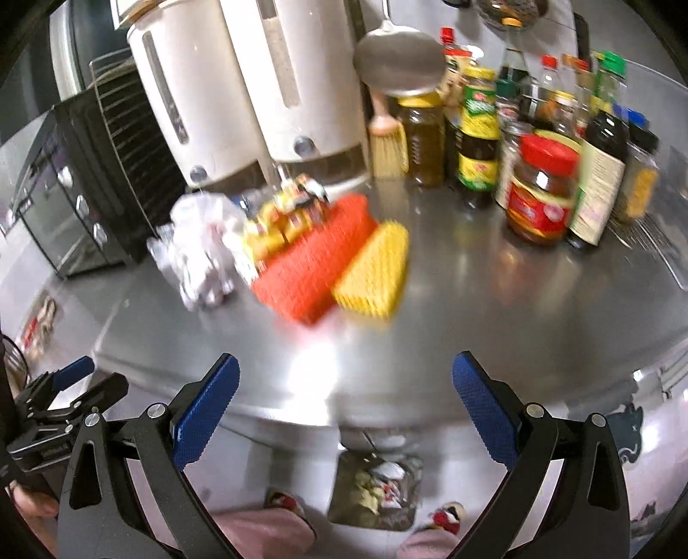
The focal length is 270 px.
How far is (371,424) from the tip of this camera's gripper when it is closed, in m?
0.074

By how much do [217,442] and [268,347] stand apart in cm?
50.6

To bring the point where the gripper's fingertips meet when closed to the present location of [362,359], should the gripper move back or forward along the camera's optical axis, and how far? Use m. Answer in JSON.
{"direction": "forward", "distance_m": 0.072}

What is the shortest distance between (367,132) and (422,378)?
344 mm

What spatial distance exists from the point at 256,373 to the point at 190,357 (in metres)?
0.082

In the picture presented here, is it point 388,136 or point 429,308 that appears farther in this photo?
point 388,136

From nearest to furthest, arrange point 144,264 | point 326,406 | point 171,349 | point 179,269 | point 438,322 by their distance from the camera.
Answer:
point 326,406 < point 438,322 < point 171,349 < point 179,269 < point 144,264

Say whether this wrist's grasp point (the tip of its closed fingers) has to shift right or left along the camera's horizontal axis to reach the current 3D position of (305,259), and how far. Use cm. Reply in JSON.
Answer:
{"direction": "left", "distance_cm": 3.2}

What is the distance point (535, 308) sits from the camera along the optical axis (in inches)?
7.73

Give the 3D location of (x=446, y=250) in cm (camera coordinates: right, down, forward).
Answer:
(11.0, -3.4, 26.7)

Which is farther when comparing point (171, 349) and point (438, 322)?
point (171, 349)

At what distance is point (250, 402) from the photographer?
7.44 inches

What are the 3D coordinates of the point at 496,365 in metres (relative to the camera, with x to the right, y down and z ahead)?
(0.118, 0.064, 0.173)

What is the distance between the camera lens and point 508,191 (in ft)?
0.830

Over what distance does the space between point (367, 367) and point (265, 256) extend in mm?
124

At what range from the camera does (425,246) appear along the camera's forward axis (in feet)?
0.911

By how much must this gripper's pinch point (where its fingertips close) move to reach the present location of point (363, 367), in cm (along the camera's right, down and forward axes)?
(1.5, 2.9, 6.7)

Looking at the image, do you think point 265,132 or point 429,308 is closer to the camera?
point 429,308

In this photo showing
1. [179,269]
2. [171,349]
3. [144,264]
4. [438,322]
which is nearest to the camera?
[438,322]

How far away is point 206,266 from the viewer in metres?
0.247

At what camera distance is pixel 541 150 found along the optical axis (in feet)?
0.591

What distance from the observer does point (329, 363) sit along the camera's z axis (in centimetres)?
20.4

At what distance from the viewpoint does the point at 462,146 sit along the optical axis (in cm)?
27.2

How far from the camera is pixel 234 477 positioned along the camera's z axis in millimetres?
542

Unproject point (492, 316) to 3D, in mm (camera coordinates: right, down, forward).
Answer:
(130, 29, 202)

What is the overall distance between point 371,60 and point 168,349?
0.421 metres

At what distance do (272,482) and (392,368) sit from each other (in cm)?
91.8
